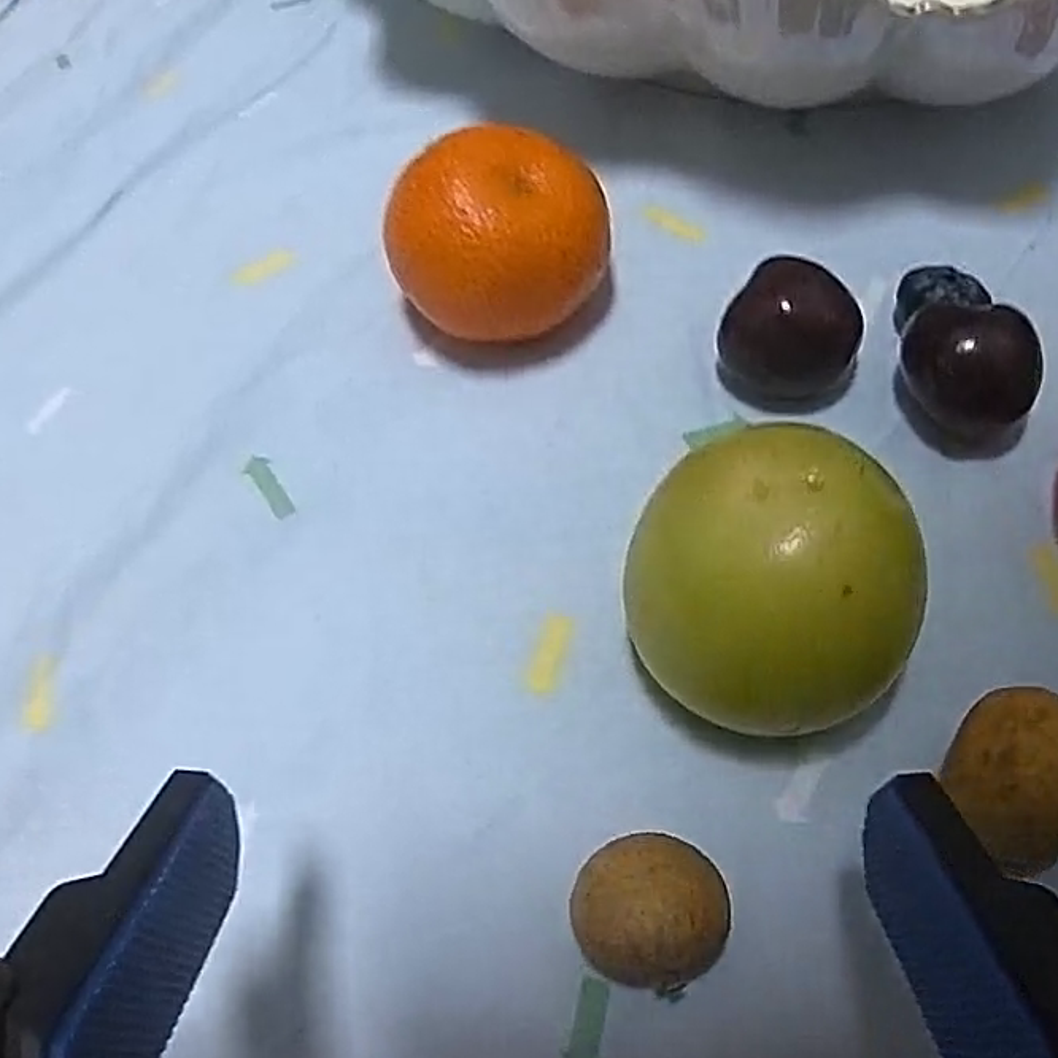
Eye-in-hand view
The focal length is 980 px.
Input: In standard image coordinates, is the x value of the green apple less than half the image width?
Output: No
Input: Which way would a fan aimed from the orange fruit at pixel (493,224) at the green apple push the air, left or right as seen by the camera?
Output: Right
Input: In the camera image, which way should you not move to go from the orange fruit at pixel (493,224) toward the small brown fruit at pixel (652,899), left or right?
Output: Left
Input: Reading the picture upward from its lower edge, which comes last, the orange fruit at pixel (493,224) or the small brown fruit at pixel (652,899)?
Output: The orange fruit
Input: At the same distance, could all of the green apple be captured in a frame sized to just contain the small brown fruit at pixel (652,899)?
Output: No
Input: In the sentence 'the small brown fruit at pixel (652,899) is ___ than the orange fruit at pixel (493,224)', which word makes the sentence false, bigger or smaller?
Output: Bigger
